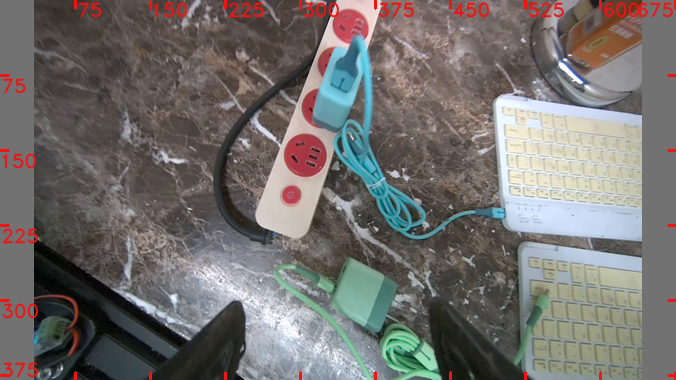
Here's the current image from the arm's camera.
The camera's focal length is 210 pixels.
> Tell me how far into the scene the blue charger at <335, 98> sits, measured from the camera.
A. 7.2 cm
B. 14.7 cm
B. 14.7 cm
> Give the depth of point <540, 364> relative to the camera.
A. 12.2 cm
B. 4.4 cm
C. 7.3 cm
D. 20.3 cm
D. 20.3 cm
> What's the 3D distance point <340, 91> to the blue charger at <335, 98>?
0.6 cm
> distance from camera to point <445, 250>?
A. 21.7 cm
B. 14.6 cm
A. 21.7 cm
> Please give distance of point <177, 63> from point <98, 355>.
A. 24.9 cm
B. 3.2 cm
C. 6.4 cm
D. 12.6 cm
A. 24.9 cm
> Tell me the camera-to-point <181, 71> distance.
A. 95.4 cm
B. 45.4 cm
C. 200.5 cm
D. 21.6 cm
D. 21.6 cm
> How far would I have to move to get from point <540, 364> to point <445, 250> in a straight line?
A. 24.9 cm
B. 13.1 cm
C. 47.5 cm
B. 13.1 cm
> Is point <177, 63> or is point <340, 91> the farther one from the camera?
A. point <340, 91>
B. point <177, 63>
B. point <177, 63>
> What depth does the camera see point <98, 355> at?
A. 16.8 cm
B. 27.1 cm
A. 16.8 cm
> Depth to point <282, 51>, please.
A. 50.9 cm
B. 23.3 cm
B. 23.3 cm
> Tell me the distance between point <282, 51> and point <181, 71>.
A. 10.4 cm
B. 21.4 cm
A. 10.4 cm
